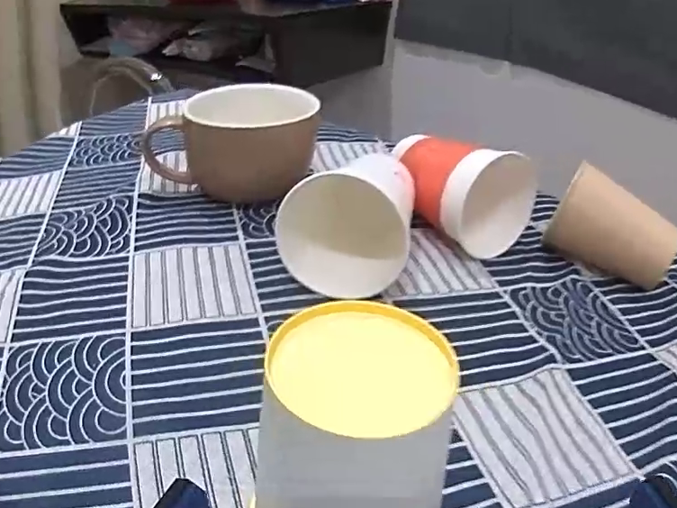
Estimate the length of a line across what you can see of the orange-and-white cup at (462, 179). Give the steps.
True span ≈ 6.3 cm
Edge pixels: (451, 239), (470, 144)
Span in pixels = √((470 - 451)² + (239 - 144)²) = 97 px
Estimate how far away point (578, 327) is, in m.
0.328
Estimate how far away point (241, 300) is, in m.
0.301
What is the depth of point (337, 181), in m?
0.281
